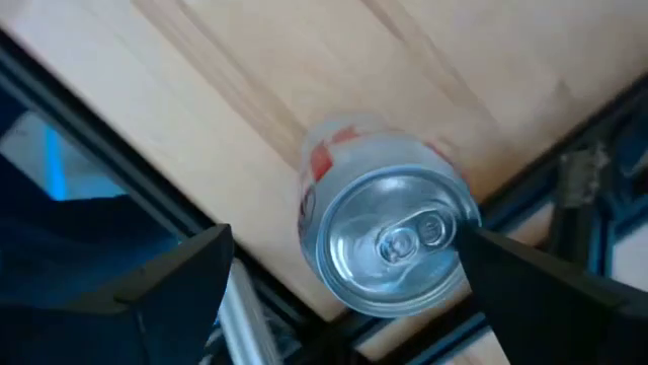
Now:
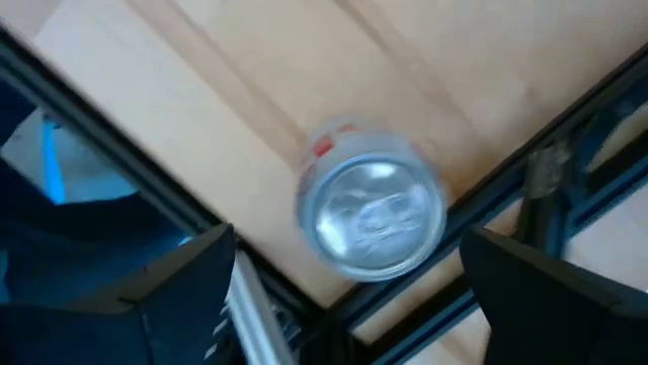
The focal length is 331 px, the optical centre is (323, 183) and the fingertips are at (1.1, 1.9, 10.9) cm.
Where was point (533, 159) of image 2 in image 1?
[564, 162]
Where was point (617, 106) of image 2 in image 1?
out of view
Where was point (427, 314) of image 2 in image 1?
[440, 332]
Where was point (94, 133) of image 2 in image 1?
[87, 135]
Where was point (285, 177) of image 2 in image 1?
[286, 179]
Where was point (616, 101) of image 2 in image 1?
out of view
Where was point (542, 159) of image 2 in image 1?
[575, 163]
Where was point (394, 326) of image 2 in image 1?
[403, 343]
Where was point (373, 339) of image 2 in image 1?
[379, 356]
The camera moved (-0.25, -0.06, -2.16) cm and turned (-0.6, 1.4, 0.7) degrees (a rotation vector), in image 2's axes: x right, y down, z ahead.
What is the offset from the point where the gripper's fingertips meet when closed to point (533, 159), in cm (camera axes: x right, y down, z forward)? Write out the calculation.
Same point in image 1: (564, 162)
Lens distortion: small
Without the rotation = (564, 162) rotated by (0.6, -1.4, -0.7) degrees = (552, 156)
Parallax in x = 552 - 533 = 19 px
Pixels from centre = 552 - 323 = 229 px
Depth = (focal length * move right - pixels from centre * move ahead) / parallax = (331 * (-0.25) - 229 * (-2.16)) / 19 = (-82.75 - (-494.64)) / 19 = 411.89 / 19 = 21.7 cm
Right of the camera = (x - centre x) * depth / focal length = (533 - 323) * 21.7 / 331 = 13.8 cm
Down from the camera = (y - centre y) * depth / focal length = (159 - 183) * 21.7 / 331 = -1.6 cm
Offset = (right, down, depth) - fingertips = (13.8, -1.6, 21.7) - (1.1, 1.9, 10.9) = (12.7, -3.5, 10.8) cm
Would the fingertips close on that exact spot? no
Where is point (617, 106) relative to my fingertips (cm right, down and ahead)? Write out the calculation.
Same point in image 1: out of view, so can't triangulate
Depth by eye ≈ 20.8 cm
Right of the camera ≈ 18.7 cm
Down from the camera ≈ -4.8 cm
Offset = (right, down, depth) - fingertips = (18.7, -4.8, 20.8) - (1.1, 1.9, 10.9) = (17.6, -6.7, 9.9) cm
Would the fingertips close on that exact spot? no
